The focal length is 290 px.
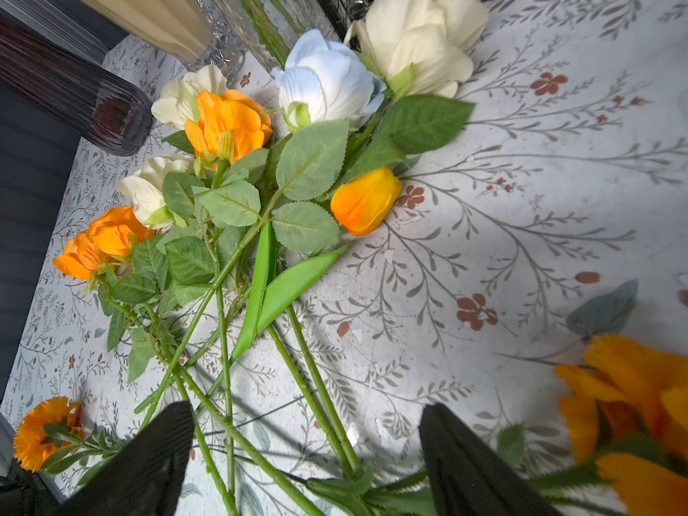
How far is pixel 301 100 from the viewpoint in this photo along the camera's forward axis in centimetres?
18.4

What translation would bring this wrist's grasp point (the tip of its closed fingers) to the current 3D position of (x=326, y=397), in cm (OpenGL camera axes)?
(0.0, -3.2, -8.5)

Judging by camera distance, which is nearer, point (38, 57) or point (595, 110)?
point (595, 110)

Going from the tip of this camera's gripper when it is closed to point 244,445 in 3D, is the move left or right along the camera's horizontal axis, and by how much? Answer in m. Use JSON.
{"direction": "left", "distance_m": 0.056}

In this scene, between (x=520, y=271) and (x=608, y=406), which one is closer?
(x=608, y=406)

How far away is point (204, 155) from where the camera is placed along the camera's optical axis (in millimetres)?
239

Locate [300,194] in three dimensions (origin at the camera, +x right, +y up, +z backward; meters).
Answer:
(-0.031, 0.041, -0.198)

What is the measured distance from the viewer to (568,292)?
0.16m

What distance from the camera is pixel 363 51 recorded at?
0.19 m

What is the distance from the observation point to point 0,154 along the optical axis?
48.1 cm

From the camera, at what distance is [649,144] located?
6.10 inches

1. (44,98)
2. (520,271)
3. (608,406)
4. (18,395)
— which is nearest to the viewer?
(608,406)

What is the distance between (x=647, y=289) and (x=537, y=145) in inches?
3.21

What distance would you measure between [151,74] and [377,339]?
536 millimetres

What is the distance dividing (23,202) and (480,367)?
0.82 metres

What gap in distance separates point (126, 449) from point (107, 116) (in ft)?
1.47

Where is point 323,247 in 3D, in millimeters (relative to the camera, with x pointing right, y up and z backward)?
(-16, 7, -199)

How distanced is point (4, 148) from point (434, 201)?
80.0 centimetres

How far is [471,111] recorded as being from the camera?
0.611 feet

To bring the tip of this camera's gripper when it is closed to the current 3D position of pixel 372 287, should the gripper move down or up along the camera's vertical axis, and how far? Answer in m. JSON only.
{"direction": "up", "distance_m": 0.031}

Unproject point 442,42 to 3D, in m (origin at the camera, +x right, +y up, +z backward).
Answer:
(0.052, 0.108, -0.161)

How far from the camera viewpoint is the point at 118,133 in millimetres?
368

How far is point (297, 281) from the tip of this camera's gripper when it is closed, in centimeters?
10.2

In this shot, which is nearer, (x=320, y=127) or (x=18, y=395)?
(x=320, y=127)

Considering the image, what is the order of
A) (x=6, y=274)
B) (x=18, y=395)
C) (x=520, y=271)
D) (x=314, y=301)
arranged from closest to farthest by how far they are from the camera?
(x=520, y=271), (x=314, y=301), (x=18, y=395), (x=6, y=274)

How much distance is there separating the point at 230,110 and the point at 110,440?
347 millimetres

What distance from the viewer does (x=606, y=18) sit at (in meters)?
0.17
